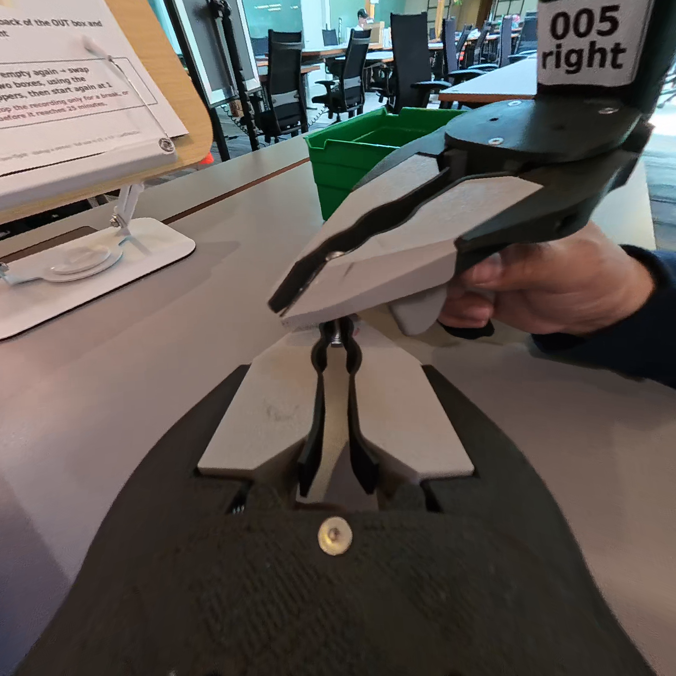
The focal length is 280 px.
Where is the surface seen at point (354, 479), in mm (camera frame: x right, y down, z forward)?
(10, 84, 169)

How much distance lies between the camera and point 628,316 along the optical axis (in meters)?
0.174

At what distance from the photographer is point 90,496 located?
0.169 m

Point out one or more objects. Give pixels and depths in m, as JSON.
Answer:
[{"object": "instruction sheet stand", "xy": [73, 91], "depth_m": 0.235}, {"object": "bolt", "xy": [336, 338], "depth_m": 0.132}]

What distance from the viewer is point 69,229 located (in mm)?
429

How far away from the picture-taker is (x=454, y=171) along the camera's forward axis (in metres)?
0.132

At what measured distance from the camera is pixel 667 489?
0.517ft

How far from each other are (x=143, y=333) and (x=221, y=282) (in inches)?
3.68

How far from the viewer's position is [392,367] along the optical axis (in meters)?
0.094

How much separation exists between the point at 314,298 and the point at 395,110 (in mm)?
2364

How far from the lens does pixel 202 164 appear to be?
1.725m

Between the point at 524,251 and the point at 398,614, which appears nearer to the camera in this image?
the point at 398,614

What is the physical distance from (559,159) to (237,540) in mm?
150

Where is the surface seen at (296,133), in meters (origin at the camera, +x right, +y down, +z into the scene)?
(-0.476, -2.369, 3.293)

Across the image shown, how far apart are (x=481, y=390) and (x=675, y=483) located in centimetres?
10.6

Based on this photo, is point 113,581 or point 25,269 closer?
point 113,581

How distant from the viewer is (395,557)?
47 millimetres

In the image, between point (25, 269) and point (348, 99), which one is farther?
point (348, 99)
